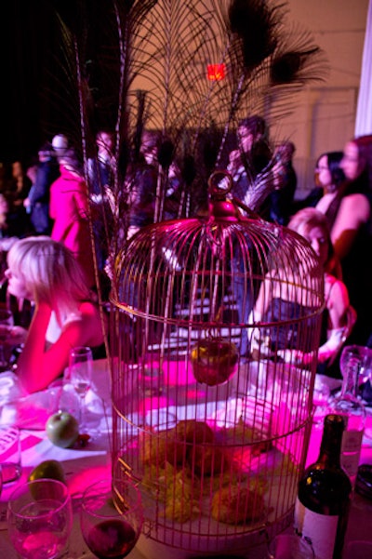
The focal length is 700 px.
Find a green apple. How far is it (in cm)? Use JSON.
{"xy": [62, 429], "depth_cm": 135.3}
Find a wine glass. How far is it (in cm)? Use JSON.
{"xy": [81, 376], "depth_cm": 147.8}
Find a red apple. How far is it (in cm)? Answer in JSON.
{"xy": [214, 361], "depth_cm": 124.6}
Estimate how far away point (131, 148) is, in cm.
143.9
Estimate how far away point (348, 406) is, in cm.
135.9
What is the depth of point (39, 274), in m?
1.862
